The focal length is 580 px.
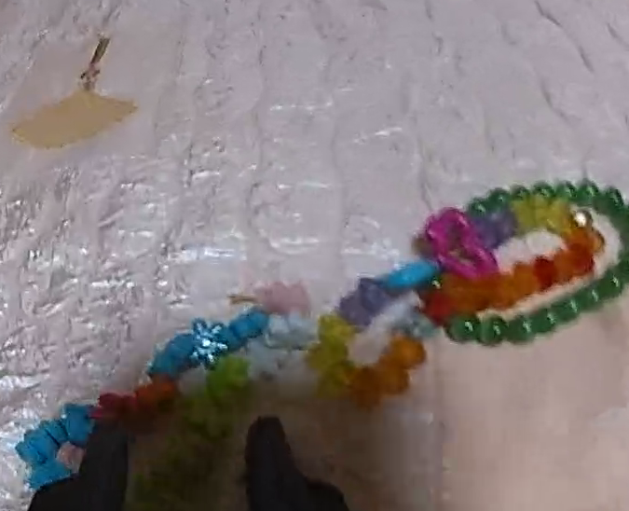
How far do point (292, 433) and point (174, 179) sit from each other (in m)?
0.108

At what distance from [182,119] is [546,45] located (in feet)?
0.519

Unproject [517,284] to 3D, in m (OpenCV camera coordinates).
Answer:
(0.052, 0.007, 0.140)

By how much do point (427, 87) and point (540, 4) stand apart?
0.096 metres

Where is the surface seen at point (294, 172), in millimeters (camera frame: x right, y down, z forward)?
(-6, -27, 188)

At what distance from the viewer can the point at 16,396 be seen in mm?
145

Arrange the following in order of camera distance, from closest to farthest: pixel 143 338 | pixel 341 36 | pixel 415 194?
pixel 143 338 → pixel 415 194 → pixel 341 36

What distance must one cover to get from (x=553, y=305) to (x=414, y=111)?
0.307 ft

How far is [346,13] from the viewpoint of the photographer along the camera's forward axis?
261 mm

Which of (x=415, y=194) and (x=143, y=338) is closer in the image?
(x=143, y=338)

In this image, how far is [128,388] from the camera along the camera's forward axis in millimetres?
142

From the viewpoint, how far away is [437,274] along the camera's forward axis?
0.139m

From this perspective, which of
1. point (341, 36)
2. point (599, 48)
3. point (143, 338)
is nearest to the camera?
point (143, 338)

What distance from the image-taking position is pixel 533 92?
7.78 inches

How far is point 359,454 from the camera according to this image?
0.122m

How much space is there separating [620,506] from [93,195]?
194 millimetres

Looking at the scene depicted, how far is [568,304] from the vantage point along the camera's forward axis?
0.135m

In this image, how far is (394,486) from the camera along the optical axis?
116 mm

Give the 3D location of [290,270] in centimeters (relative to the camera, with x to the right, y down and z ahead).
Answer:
(-0.7, 0.4, 16.1)

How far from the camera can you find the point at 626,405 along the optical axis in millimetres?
117

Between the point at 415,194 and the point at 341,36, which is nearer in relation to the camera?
the point at 415,194

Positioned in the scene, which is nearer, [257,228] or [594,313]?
[594,313]

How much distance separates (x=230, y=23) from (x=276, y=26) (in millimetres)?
28
